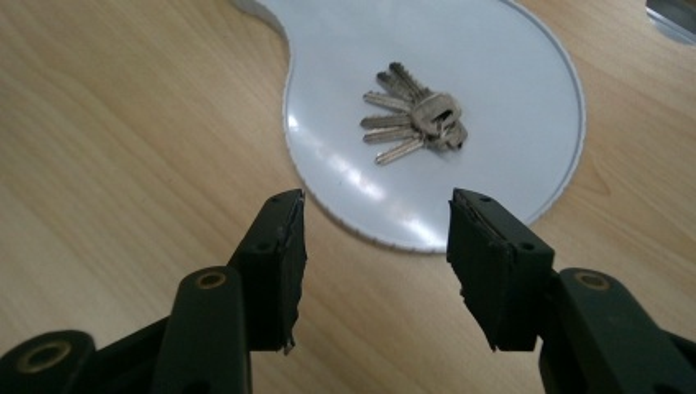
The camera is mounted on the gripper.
Measured from the camera, the farther of the surface at <265, 263> and the surface at <619, 140> is the surface at <619, 140>.
The camera depth at the surface at <357, 253> is 0.197 meters.
From the surface at <644, 243> to the surface at <619, 140> it is 0.060 meters.
The distance between the lens and the surface at <334, 210> is 0.189 meters.
The camera sees the surface at <232, 56> at a depth of 0.231 meters.
Of the two, the surface at <578, 32> and the surface at <644, 243>, the farther is the surface at <578, 32>.
